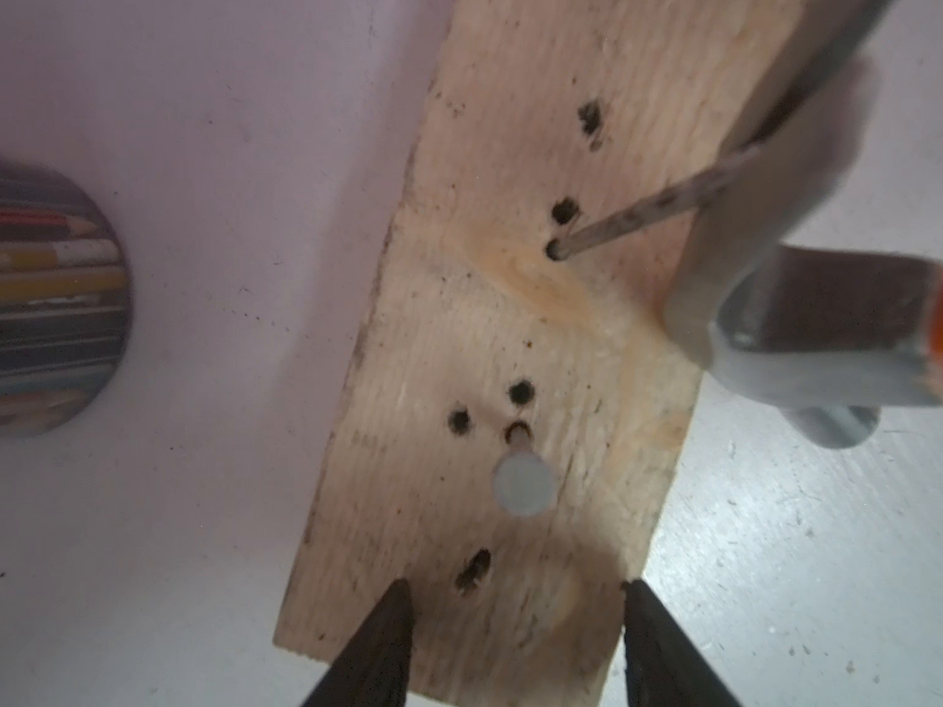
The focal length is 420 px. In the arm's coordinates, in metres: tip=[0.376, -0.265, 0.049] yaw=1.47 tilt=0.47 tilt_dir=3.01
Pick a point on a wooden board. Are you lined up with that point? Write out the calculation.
Wooden board: pixel (482, 317)
Going straight down, the gripper lands at: (515, 593)
Error right in the picture: about -0.006 m
Error up in the picture: about 0.062 m
Picture right, in the arm's axes = (cos(yaw), sin(yaw)) = (cos(1.47), sin(1.47)) = (0.101, 0.995)
Picture up, in the arm's axes = (-sin(yaw), cos(yaw)) = (-0.995, 0.101)
Move = error right * picture right + error up * picture up = -0.006 * (0.101, 0.995) + 0.062 * (-0.995, 0.101) = (-0.062, 0.000) m
New position = tip + move = (0.376, -0.265) + (-0.062, 0.000) = (0.314, -0.265) m
Distance to move = sqrt((-0.062)^2 + 0.000^2) = 0.062 m
Lined up (within 0.02 m)? 0.062 >= 0.02, so no
